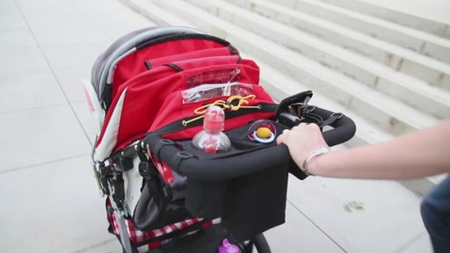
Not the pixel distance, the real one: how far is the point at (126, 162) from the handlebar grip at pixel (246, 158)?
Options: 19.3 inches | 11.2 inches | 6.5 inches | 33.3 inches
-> 19.3 inches
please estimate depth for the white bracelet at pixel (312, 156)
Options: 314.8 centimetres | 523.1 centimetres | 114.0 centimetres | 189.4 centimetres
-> 114.0 centimetres
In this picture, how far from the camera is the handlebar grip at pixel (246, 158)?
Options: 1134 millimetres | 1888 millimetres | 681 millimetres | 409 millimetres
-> 1134 millimetres
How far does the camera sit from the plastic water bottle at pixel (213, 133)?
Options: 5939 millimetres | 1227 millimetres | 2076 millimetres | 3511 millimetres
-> 1227 millimetres
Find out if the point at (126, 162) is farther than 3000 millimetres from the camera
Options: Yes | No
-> No
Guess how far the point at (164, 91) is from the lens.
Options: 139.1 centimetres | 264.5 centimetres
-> 139.1 centimetres
